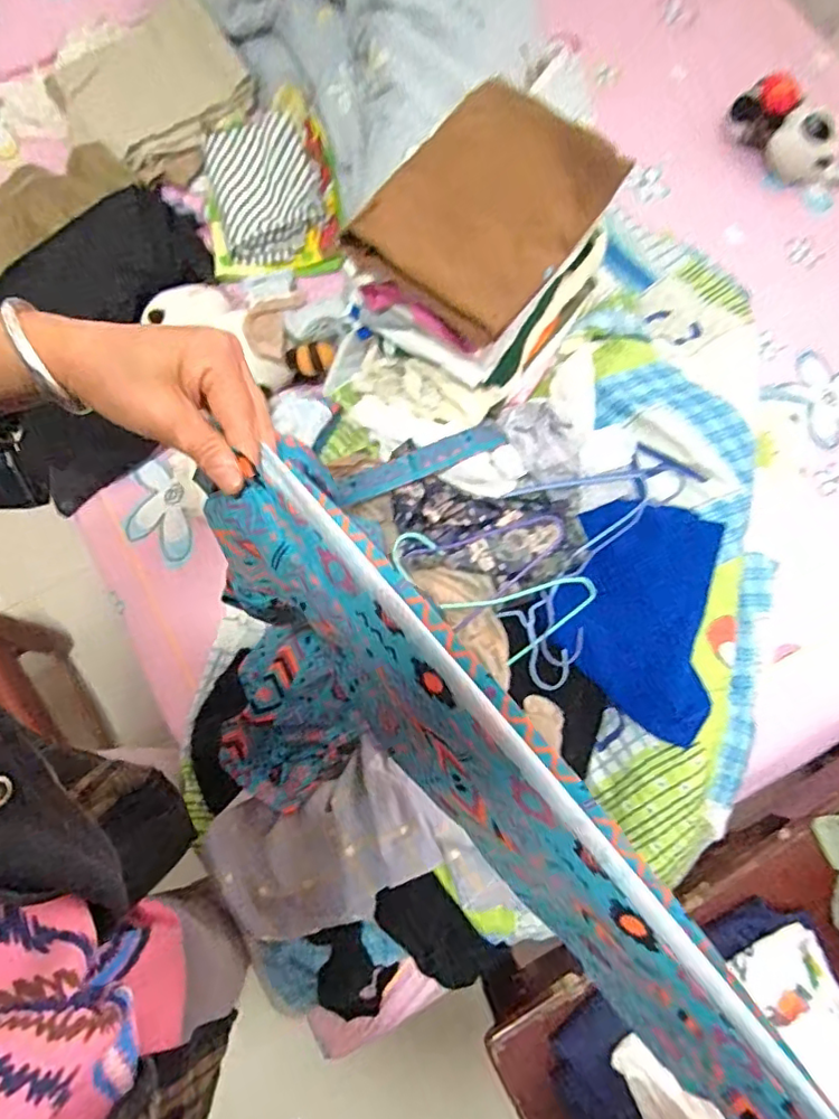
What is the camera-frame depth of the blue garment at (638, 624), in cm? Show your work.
Opposite edges: (665, 506), (665, 742)
Actual size across the view ≈ 27.8 cm
Size in the image = 742 - 506 = 236 px
Focal length ≈ 630 px
Depth = focal length × actual size / size in the image = 630 × 27.8 / 236 = 74.2 cm
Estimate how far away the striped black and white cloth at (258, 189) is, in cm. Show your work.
Opposite edges: (270, 108), (270, 268)
Actual size across the view ≈ 25.8 cm
Size in the image = 268 - 108 = 160 px
Depth = focal length × actual size / size in the image = 630 × 25.8 / 160 = 101.6 cm
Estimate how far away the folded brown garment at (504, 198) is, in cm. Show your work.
Opposite edges: (578, 124), (419, 305)
Actual size across the view ≈ 24.0 cm
Size in the image = √((578 - 419)² + (305 - 124)²) = 241 px
Depth = focal length × actual size / size in the image = 630 × 24.0 / 241 = 62.7 cm
